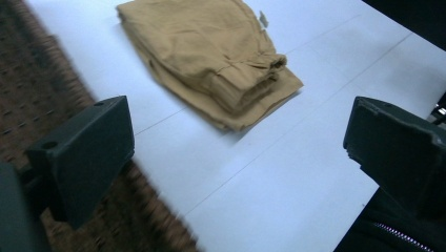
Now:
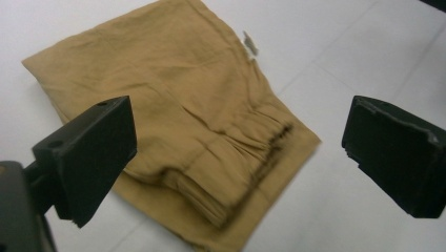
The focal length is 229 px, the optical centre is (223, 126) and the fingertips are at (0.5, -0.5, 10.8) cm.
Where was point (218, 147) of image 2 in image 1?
[238, 65]
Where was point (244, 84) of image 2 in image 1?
[256, 44]
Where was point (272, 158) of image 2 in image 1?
[270, 85]
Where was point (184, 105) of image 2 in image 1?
[216, 47]
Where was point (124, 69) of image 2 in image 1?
[178, 23]
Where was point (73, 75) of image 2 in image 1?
[148, 18]
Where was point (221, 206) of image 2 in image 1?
[238, 90]
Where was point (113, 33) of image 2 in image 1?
[172, 0]
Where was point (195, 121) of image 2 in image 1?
[223, 56]
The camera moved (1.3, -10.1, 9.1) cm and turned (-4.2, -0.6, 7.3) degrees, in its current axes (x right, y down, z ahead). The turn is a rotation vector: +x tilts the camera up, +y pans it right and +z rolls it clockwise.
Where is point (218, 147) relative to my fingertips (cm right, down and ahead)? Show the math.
Match in image 1: (238, 65)
Lens distortion: small
Corrected for the turn = (238, 65) rotated by (4.2, 0.6, -7.3) degrees = (232, 45)
Shift in y = 45 - 147 = -102 px
Pixels from centre = 45 - 126 = -81 px
Depth = (focal length * move down - pixels from centre * move ahead) / shift = (229 * (-10.1) - (-81) * 9.1) / (-102) = (-2312.9 - (-737.1)) / (-102) = -1575.8 / (-102) = 15.4 cm
Right of the camera = (x - centre x) * depth / focal length = (218 - 223) * 15.4 / 229 = -0.3 cm
Down from the camera = (y - centre y) * depth / focal length = (147 - 126) * 15.4 / 229 = 1.4 cm
Offset = (right, down, depth) - fingertips = (-0.3, 1.4, 15.4) - (0.5, -0.5, 10.8) = (-0.8, 1.9, 4.6) cm
Between the fingers? no
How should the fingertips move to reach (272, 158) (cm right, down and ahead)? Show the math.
Match in image 1: (270, 85)
Lens distortion: small
Corrected for the turn = (270, 85) rotated by (4.2, 0.6, -7.3) degrees = (267, 61)
Shift in y = 61 - 158 = -97 px
Pixels from centre = 61 - 126 = -65 px
Depth = (focal length * move down - pixels from centre * move ahead) / shift = (229 * (-10.1) - (-65) * 9.1) / (-97) = (-2312.9 - (-591.5)) / (-97) = -1721.4 / (-97) = 17.7 cm
Right of the camera = (x - centre x) * depth / focal length = (272 - 223) * 17.7 / 229 = 3.8 cm
Down from the camera = (y - centre y) * depth / focal length = (158 - 126) * 17.7 / 229 = 2.5 cm
Offset = (right, down, depth) - fingertips = (3.8, 2.5, 17.7) - (0.5, -0.5, 10.8) = (3.3, 3.0, 6.9) cm
Between the fingers? no
